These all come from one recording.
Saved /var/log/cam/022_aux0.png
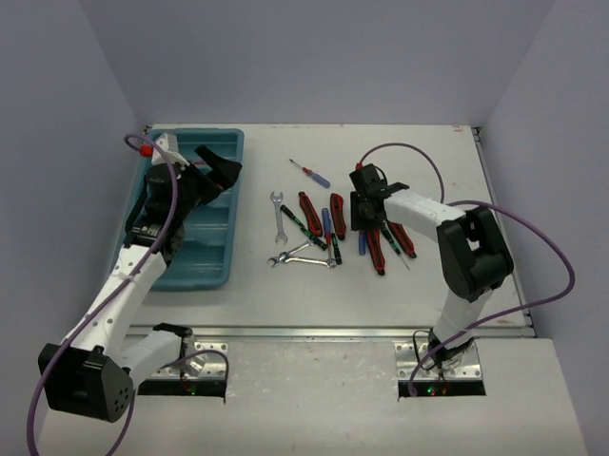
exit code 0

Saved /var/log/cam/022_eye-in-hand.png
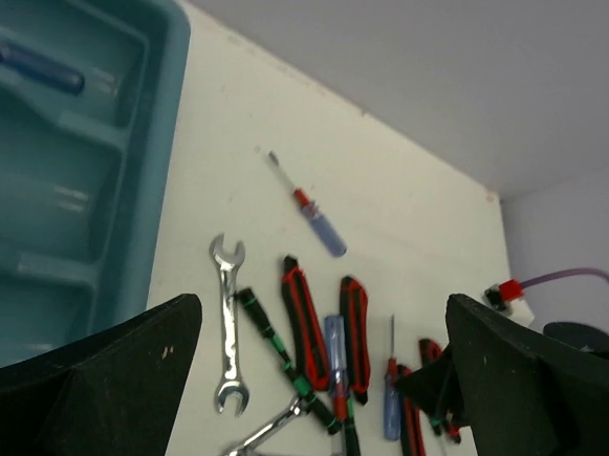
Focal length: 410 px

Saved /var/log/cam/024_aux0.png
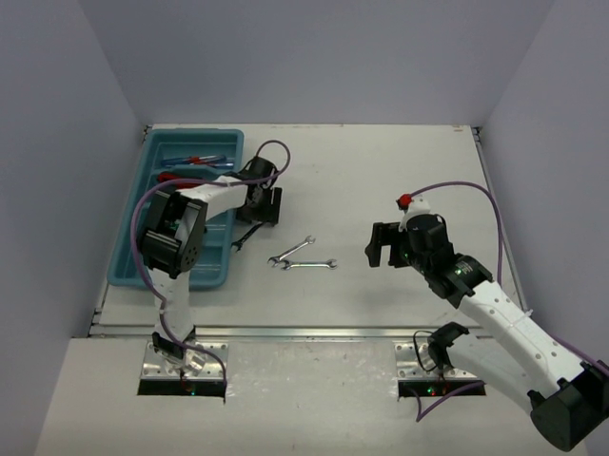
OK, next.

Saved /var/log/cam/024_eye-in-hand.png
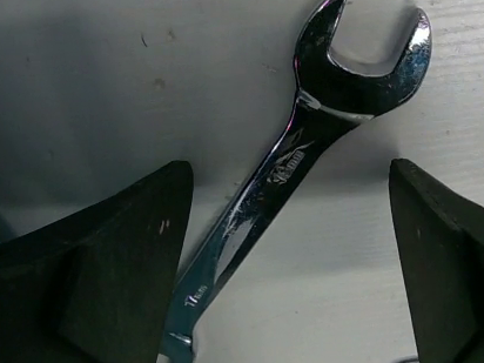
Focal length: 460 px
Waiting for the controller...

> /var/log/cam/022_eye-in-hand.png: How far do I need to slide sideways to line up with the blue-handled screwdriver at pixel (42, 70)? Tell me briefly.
9.7 inches left, roughly.
